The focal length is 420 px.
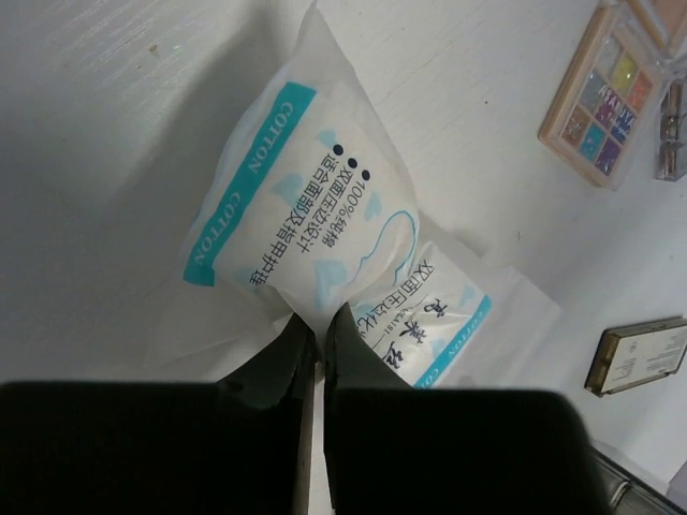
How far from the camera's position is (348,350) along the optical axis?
0.316 feet

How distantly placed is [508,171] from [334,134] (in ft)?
0.409

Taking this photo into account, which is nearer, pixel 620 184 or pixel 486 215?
pixel 486 215

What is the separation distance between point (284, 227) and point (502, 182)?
5.40 inches

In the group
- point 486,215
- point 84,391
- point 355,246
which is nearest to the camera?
point 84,391

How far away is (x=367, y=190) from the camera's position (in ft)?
0.412

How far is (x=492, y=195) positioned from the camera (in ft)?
0.688

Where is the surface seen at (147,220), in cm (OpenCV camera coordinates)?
(-6.4, -1.4, 13.7)

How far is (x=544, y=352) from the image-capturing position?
0.919 feet

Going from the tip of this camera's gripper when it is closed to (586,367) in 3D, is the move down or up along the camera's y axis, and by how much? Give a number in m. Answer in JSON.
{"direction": "down", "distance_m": 0.062}

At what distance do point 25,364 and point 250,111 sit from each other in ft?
0.352

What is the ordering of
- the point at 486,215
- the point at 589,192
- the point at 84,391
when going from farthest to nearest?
1. the point at 589,192
2. the point at 486,215
3. the point at 84,391

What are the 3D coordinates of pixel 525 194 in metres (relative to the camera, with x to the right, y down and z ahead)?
(0.096, -0.037, 0.222)

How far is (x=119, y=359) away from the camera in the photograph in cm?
14.7

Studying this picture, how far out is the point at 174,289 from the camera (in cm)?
14.8

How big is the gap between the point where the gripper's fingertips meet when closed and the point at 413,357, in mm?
38

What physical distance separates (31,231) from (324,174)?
0.088 m

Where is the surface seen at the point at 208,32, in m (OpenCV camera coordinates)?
(-0.042, -0.072, 0.129)

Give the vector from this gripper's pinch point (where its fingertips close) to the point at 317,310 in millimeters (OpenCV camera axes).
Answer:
(-1, -3, -28)

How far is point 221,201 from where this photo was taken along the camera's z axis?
0.384 ft

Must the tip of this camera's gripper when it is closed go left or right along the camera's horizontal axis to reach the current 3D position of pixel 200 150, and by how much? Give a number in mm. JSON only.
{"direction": "left", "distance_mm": 41}

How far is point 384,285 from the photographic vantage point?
144 mm

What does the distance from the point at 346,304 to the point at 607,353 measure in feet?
0.878

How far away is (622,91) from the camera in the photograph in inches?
8.99

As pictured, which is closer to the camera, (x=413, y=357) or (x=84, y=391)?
(x=84, y=391)

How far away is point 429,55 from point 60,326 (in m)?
0.167

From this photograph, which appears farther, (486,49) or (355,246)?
(486,49)
